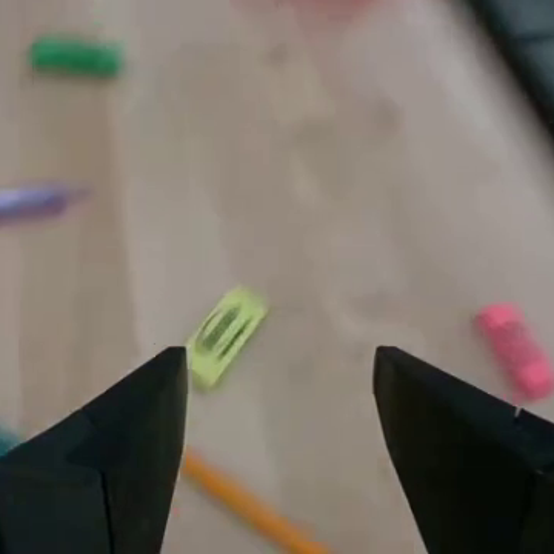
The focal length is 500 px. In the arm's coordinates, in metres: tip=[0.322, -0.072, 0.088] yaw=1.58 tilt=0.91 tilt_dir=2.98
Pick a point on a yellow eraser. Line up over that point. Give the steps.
Yellow eraser: at (220, 337)
Where the gripper would land: (203, 455)
Offset right in the image ≈ 0.004 m
Offset up in the image ≈ 0.047 m
Image right, in the arm's axes = (cos(yaw), sin(yaw)) = (cos(1.58), sin(1.58)) = (-0.009, 1.000)
Image up, in the arm's axes = (-sin(yaw), cos(yaw)) = (-1.000, -0.009)
Move = offset right · image right + offset up · image up = 0.004 · (-0.009, 1.000) + 0.047 · (-1.000, -0.009) = (-0.047, 0.004) m
Target = tip + move = (0.322, -0.072) + (-0.047, 0.004) = (0.275, -0.068) m
Length of the move = √((-0.047)² + 0.004²) = 0.047 m
Lined up already (within 0.02 m)? 0.047 ≥ 0.02, so no
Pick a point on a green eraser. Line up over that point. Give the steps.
Green eraser: at (60, 54)
Where the gripper would land: (203, 455)
Offset right in the image ≈ -0.088 m
Offset up in the image ≈ 0.203 m
Image right, in the arm's axes = (cos(yaw), sin(yaw)) = (cos(1.58), sin(1.58)) = (-0.009, 1.000)
Image up, in the arm's axes = (-sin(yaw), cos(yaw)) = (-1.000, -0.009)
Move = offset right · image right + offset up · image up = -0.088 · (-0.009, 1.000) + 0.203 · (-1.000, -0.009) = (-0.202, -0.090) m
Target = tip + move = (0.322, -0.072) + (-0.202, -0.090) = (0.120, -0.162) m
Length of the move = √((-0.202)² + (-0.090)²) = 0.221 m
Lined up already (within 0.02 m)? 0.221 ≥ 0.02, so no
